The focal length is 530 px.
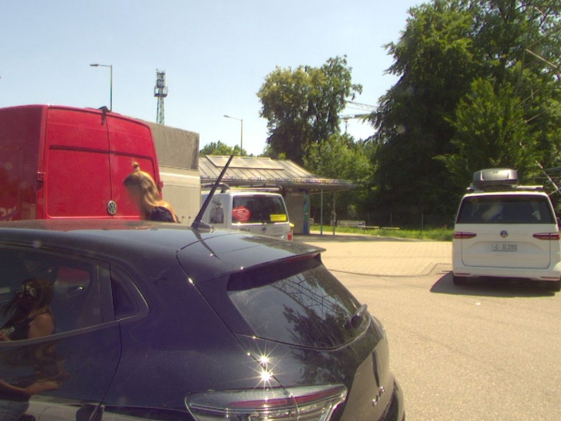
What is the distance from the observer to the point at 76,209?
495 centimetres

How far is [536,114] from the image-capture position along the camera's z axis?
5296 centimetres

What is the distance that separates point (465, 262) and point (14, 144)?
346 inches

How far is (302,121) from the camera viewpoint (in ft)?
210

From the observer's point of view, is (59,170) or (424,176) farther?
(424,176)

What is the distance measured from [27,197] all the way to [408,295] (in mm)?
7437

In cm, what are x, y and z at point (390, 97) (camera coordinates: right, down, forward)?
(1051, -1066, 5459)

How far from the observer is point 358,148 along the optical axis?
2703 inches

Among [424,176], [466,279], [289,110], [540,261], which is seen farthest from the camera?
[289,110]

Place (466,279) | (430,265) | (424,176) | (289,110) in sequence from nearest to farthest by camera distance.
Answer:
(466,279) < (430,265) < (424,176) < (289,110)

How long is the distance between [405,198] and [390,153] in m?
6.11

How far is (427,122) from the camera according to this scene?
5564cm

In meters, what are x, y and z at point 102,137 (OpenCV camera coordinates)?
(-1.83, -0.72, 5.28)

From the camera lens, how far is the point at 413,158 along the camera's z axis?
55.0m

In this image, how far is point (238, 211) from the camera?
11.1m

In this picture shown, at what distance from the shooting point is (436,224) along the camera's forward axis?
173 feet

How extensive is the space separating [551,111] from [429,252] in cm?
3827

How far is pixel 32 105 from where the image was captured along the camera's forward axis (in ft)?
15.9

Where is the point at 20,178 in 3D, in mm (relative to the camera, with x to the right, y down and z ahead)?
(-2431, -284, 4700)

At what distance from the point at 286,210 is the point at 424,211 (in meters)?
43.5

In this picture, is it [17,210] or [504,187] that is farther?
[504,187]

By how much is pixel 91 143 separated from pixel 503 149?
104ft

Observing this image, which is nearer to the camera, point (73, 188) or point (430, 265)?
point (73, 188)
